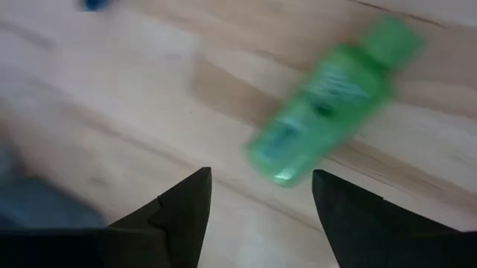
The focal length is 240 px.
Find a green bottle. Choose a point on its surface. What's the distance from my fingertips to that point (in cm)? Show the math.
Where the fingertips would meet: at (263, 178), depth ~ 11.0 cm
Green bottle: at (327, 97), depth ~ 11.0 cm
Ahead = object depth - fingertip depth = 11.0 - 11.0 = 0.0 cm
Right of the fingertips ~ 3.0 cm
Down from the fingertips ~ -3.7 cm
Straight-line distance = sqrt(ahead**2 + right**2 + down**2) = sqrt(0.0**2 + 3.0**2 + (-3.7)**2) = 4.8 cm
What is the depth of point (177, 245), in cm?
6.5
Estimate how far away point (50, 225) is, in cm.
23.7
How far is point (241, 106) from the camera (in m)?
0.15
